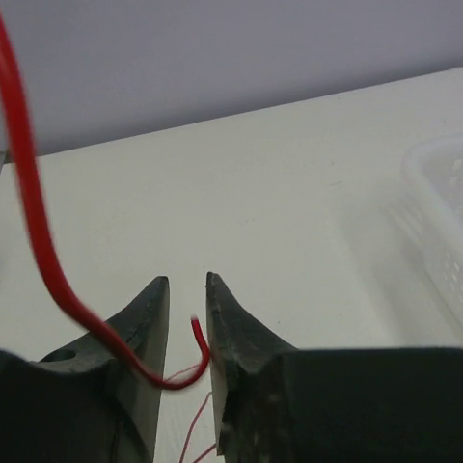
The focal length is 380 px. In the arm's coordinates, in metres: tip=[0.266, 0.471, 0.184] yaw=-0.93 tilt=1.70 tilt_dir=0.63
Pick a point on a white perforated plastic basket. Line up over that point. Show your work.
White perforated plastic basket: at (456, 174)
Spot straight below the gripper: (215, 433)
Gap right in the image ≈ 0.193 m
Gap up in the image ≈ 0.142 m
Image right, in the arm's axes = (cos(yaw), sin(yaw)) = (cos(-0.93), sin(-0.93)) = (0.598, -0.802)
Image up, in the arm's axes = (-sin(yaw), cos(yaw)) = (0.802, 0.598)
Move = gap right × image right + gap up × image up = 0.193 × (0.598, -0.802) + 0.142 × (0.802, 0.598) = (0.229, -0.070) m
Goal = tip + move = (0.266, 0.471) + (0.229, -0.070) = (0.495, 0.401) m
Length of the move = √(0.229² + (-0.070)²) = 0.239 m
Already lined up (within 0.02 m)? 0.239 ≥ 0.02, so no
